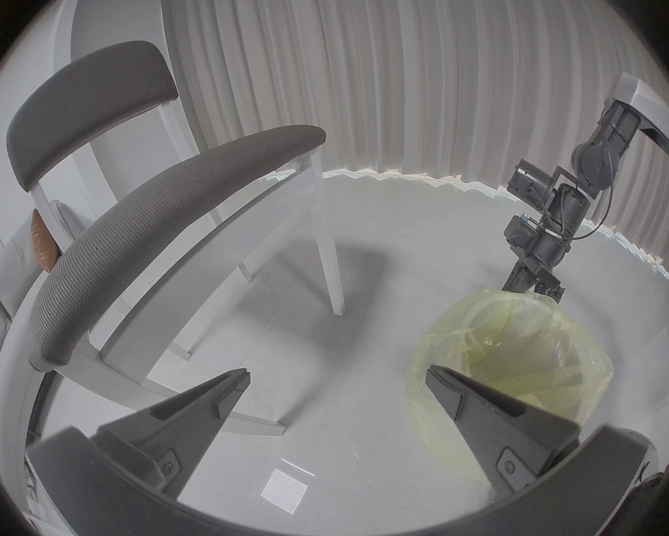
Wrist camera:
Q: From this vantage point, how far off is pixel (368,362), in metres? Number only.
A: 0.432
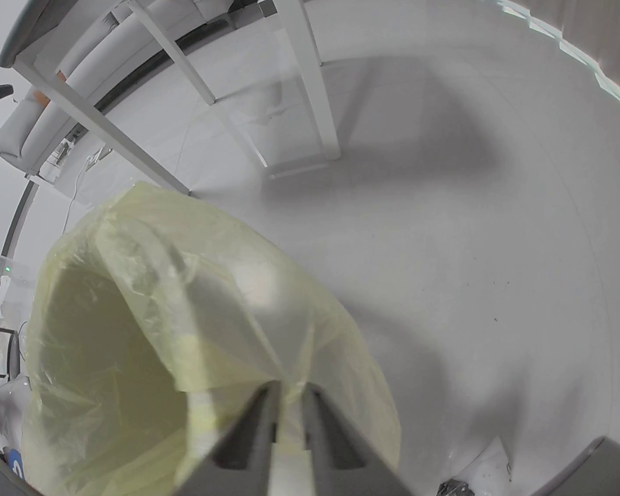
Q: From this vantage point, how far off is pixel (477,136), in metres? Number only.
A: 0.336
